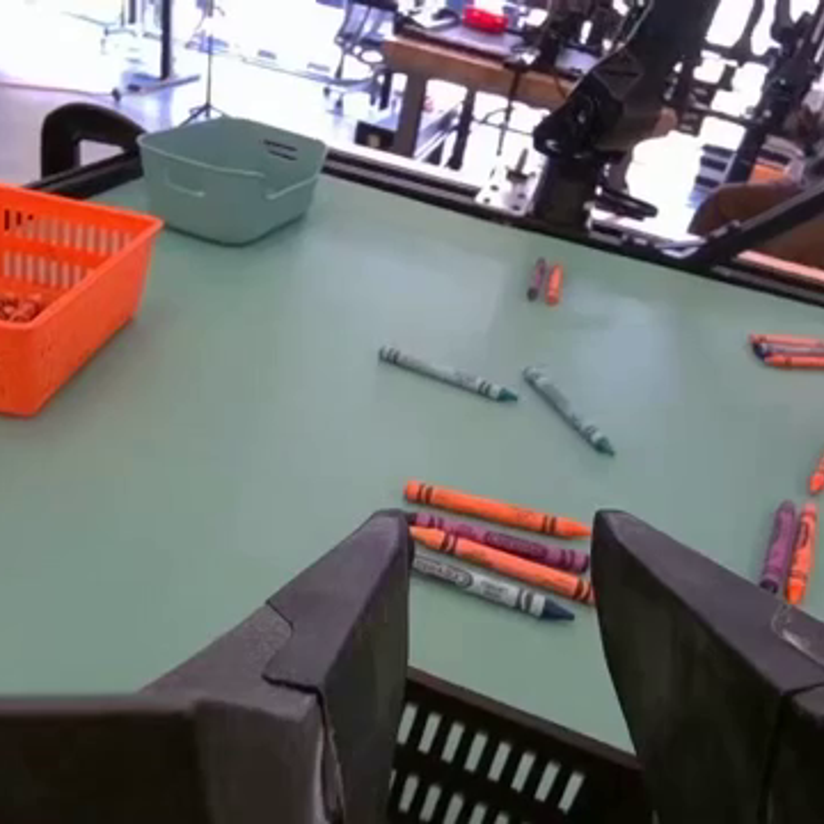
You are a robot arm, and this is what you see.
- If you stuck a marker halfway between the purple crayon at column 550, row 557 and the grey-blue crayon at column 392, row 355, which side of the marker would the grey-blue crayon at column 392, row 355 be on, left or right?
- left
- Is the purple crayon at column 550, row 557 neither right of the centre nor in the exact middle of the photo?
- no
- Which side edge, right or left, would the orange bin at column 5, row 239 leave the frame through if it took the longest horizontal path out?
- right
